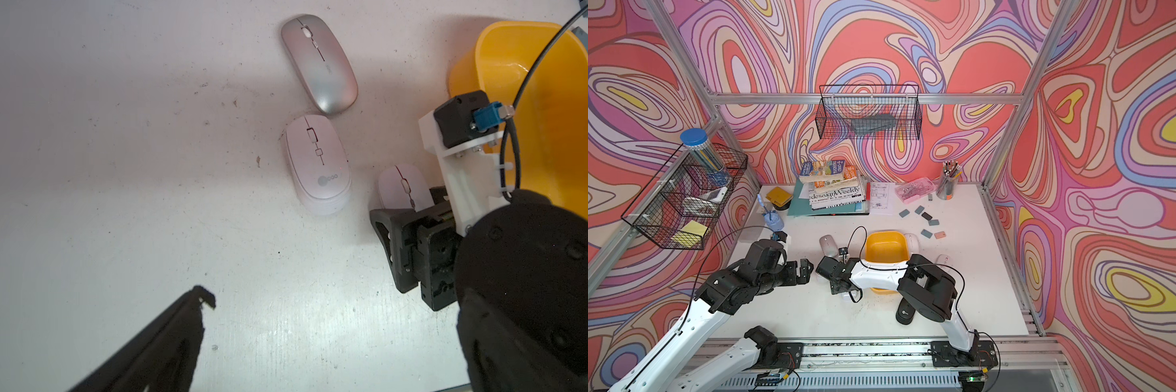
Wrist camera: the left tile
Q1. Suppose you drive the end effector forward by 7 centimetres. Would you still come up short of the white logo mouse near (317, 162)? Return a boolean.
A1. True

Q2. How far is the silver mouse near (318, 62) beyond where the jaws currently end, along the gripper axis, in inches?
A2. 9.7 inches

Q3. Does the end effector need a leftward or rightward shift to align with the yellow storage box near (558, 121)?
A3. Right

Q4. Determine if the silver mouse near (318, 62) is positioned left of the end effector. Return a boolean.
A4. True

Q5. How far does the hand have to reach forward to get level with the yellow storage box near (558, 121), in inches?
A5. 10.8 inches

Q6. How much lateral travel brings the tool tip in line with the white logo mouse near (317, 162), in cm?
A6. 1.1 centimetres to the left

